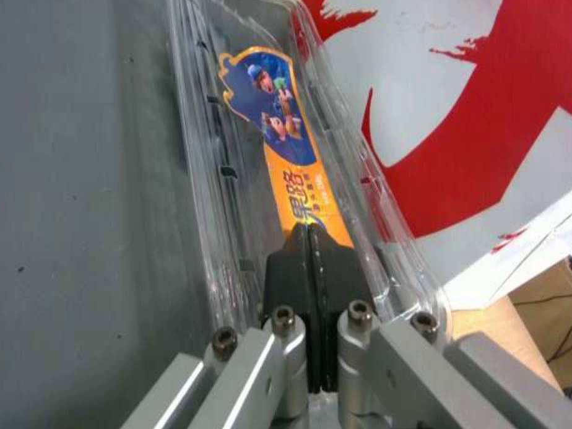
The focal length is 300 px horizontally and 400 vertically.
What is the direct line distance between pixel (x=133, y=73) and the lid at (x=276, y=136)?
approximately 3.2 inches
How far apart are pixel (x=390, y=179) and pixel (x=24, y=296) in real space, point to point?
approximately 8.6 inches
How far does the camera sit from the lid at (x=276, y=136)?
approximately 6.5 inches
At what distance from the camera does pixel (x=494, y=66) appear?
approximately 7.2 inches
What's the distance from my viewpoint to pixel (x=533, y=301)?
approximately 48.0 inches
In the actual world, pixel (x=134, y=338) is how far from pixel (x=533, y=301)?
approximately 61.2 inches
